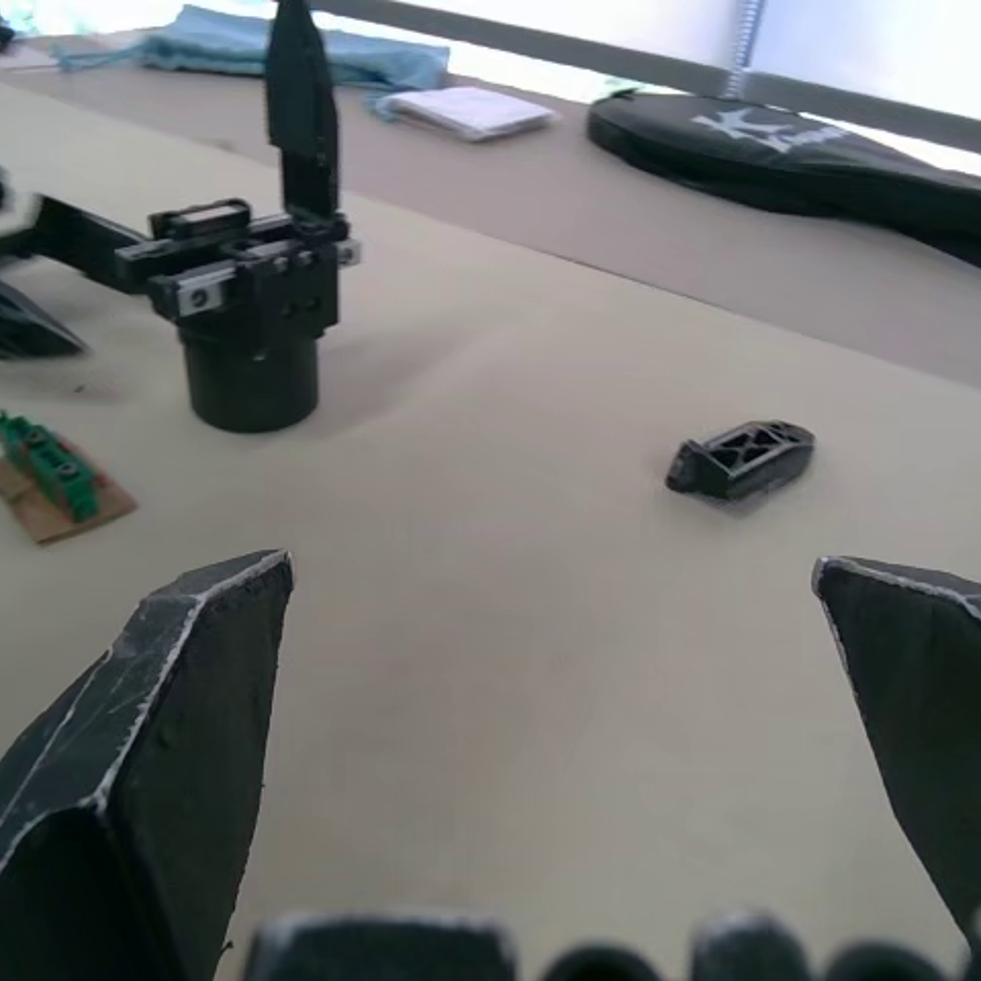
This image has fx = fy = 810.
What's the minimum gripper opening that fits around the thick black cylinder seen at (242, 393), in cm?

2.8

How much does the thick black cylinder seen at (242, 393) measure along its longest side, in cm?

4.4

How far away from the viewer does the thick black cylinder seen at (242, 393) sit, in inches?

10.9

